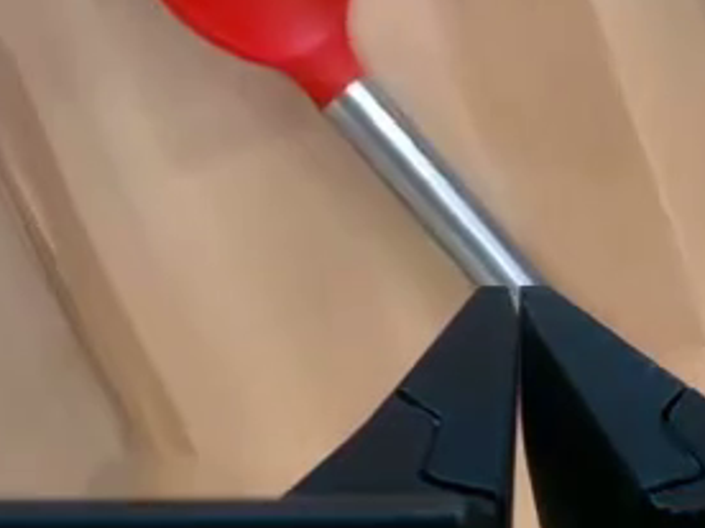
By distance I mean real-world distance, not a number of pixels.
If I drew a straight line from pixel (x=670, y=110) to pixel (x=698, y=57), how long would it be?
17 millimeters

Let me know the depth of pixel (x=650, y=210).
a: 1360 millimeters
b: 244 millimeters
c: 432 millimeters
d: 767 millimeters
b

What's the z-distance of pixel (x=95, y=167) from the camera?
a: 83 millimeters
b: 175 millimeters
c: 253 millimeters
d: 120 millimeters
c

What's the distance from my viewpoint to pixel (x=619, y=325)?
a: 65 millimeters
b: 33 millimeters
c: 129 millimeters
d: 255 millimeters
d

